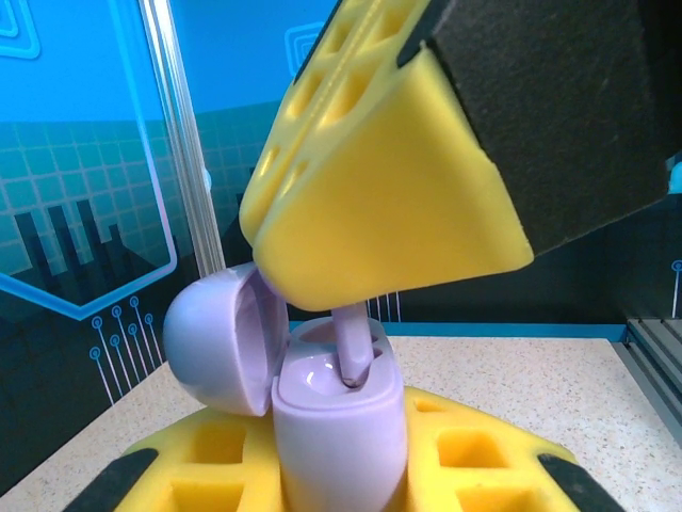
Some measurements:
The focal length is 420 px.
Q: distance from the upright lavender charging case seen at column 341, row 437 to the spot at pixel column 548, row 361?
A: They're about 0.61 m apart.
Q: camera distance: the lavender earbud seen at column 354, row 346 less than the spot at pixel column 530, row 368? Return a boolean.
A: True
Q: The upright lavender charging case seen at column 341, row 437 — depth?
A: Close to 0.05 m.
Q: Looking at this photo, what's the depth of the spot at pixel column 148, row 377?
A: Depth: 0.67 m.
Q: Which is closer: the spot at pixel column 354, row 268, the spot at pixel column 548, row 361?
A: Should be the spot at pixel column 354, row 268.
